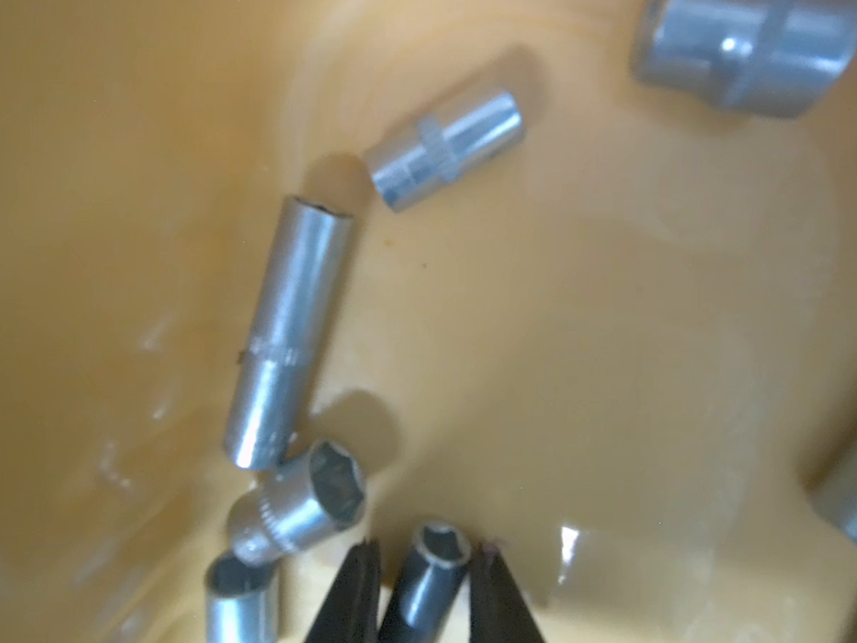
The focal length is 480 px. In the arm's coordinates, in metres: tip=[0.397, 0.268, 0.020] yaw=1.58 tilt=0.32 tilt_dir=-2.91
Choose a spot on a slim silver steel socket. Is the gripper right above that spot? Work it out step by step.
Slim silver steel socket: pixel (422, 605)
Going straight down, the gripper lands at: (424, 569)
Gap right in the picture: about 0.000 m
Gap up in the picture: about -0.003 m
Picture right, in the arm's axes = (cos(yaw), sin(yaw)) = (cos(1.58), sin(1.58)) = (-0.009, 1.000)
Picture up, in the arm's axes = (-sin(yaw), cos(yaw)) = (-1.000, -0.009)
Move = gap right * picture right + gap up * picture up = 0.000 * (-0.009, 1.000) + (-0.003) * (-1.000, -0.009) = (0.003, 0.000) m
New position = tip + move = (0.397, 0.268) + (0.003, 0.000) = (0.400, 0.268) m
Length of the move = sqrt(0.003^2 + 0.000^2) = 0.003 m
Lined up (within 0.02 m)? 0.003 < 0.02, so yes
